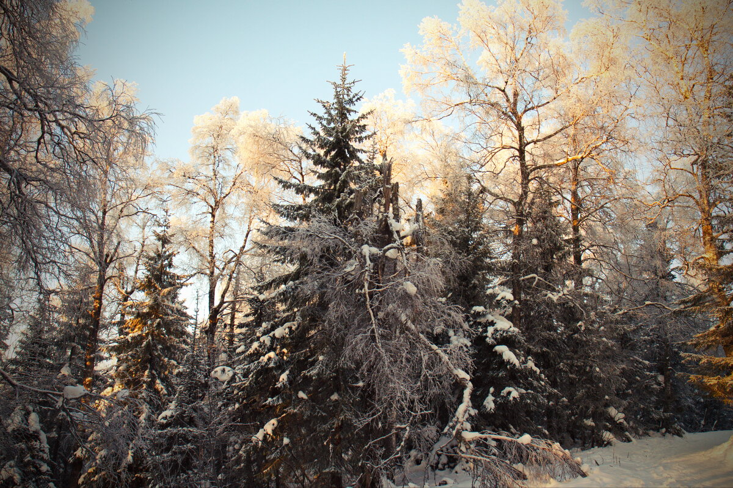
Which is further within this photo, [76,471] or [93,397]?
[76,471]

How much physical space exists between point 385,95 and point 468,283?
10526 millimetres

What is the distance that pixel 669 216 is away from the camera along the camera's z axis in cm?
1110

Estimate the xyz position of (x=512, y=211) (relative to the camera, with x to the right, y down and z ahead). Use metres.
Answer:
(4.31, -0.97, 10.56)

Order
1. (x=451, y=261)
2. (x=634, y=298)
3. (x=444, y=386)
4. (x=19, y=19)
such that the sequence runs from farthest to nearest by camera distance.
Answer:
(x=634, y=298) > (x=451, y=261) > (x=444, y=386) > (x=19, y=19)

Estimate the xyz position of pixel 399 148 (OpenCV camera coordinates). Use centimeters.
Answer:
(148, -429, 1616)

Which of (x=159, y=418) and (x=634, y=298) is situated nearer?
(x=159, y=418)

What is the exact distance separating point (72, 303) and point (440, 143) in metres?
14.0

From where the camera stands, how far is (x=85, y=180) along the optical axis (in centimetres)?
457

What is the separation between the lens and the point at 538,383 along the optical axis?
975 cm

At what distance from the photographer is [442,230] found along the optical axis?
1047 cm

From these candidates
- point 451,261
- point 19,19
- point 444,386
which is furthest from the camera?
point 451,261

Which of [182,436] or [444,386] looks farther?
[182,436]

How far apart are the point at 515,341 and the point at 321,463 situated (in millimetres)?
5927

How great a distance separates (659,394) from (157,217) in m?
22.8

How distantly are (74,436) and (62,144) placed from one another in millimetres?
3601

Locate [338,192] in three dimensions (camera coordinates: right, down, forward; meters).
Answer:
(-0.76, -1.41, 9.78)

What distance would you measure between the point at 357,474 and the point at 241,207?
35.1ft

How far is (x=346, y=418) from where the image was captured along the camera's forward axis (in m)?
8.16

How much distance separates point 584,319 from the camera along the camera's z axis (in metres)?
11.9

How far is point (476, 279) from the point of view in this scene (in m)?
10.8

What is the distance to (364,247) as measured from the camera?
691 cm

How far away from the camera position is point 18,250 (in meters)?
4.55
